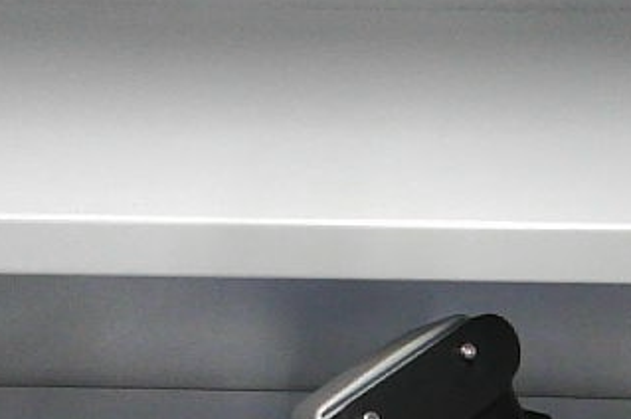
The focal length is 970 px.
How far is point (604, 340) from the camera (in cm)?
70.7
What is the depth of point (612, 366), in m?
0.72
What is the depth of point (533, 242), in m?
0.28
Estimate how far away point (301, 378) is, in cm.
73.5
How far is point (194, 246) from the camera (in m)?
0.29
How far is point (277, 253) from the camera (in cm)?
29.0
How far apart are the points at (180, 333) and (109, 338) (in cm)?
5.4
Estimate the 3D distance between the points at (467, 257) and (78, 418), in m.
0.47
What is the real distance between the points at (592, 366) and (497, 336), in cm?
41.5
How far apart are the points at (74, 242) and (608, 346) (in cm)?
49.9
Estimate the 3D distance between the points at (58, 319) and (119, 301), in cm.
5.0
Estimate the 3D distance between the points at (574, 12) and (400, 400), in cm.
40.0
